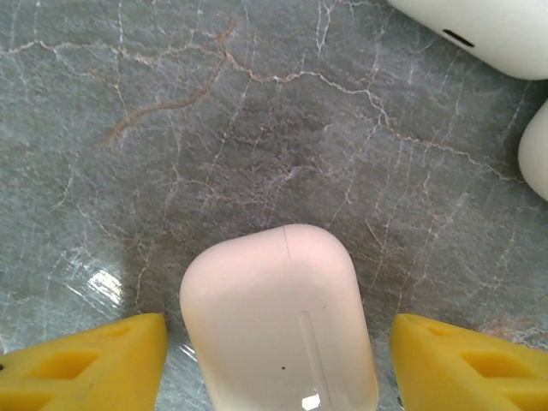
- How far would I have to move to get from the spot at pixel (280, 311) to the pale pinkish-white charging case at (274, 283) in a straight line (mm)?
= 7
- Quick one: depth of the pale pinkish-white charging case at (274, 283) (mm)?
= 76
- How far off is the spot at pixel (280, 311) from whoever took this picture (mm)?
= 77
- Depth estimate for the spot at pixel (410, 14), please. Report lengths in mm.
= 79
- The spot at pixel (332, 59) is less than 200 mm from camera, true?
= Yes
